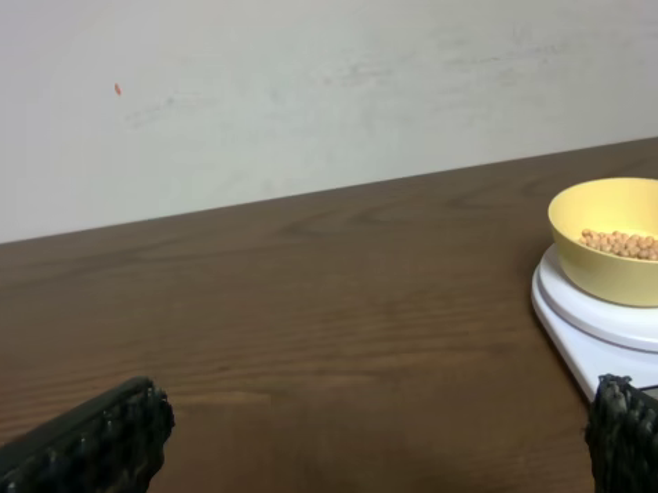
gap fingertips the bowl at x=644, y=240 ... 12in.
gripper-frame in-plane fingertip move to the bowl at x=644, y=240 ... Right: 8in / down: 3in.
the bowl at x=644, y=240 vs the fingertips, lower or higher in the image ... Higher.
